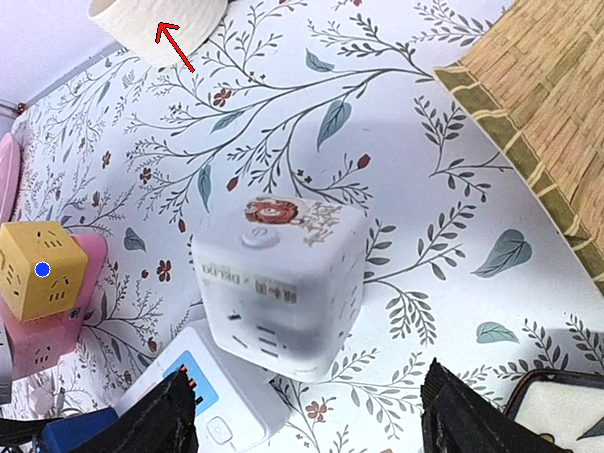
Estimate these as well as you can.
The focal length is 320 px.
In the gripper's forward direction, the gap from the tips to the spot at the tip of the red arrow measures 7.0 inches.
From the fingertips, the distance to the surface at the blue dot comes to 8.1 inches.
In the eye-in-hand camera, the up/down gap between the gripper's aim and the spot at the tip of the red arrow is 5.6 inches up.
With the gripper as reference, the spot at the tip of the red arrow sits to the left.
